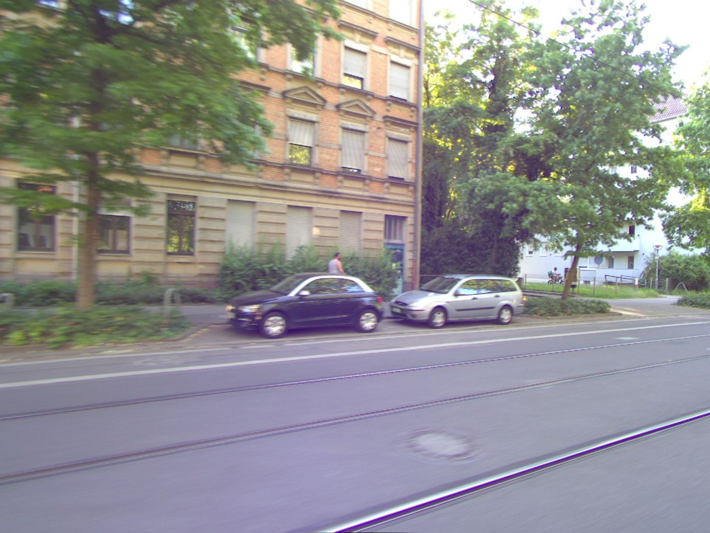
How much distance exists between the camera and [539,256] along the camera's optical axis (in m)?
49.1

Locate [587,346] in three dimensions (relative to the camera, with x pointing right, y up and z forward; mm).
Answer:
(4510, -1497, 8354)

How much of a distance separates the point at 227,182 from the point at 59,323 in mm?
8614

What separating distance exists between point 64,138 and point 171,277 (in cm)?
778

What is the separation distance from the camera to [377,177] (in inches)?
751

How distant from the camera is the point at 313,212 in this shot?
17682 millimetres

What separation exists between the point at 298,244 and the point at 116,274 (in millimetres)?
5996

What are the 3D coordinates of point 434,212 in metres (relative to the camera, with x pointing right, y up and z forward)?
(4.54, 2.96, 24.99)

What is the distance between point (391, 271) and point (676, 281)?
26.5 meters

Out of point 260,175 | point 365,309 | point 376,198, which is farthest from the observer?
point 376,198

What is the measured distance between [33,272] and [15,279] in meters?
0.66

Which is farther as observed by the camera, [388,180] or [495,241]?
[495,241]

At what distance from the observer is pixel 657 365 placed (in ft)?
22.4

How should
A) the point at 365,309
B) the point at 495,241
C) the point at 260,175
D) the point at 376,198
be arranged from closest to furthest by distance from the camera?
the point at 365,309 → the point at 260,175 → the point at 376,198 → the point at 495,241

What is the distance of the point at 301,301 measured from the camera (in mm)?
10194

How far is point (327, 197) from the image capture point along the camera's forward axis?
58.9 ft

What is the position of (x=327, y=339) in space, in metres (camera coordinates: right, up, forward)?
(-0.59, -1.52, 9.50)

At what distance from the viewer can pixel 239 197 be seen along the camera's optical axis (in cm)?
1638

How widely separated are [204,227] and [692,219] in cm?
2355

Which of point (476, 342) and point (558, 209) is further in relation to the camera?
point (558, 209)

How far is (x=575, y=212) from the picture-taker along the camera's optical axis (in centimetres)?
1520

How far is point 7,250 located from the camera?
12.9m

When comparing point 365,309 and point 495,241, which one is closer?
point 365,309
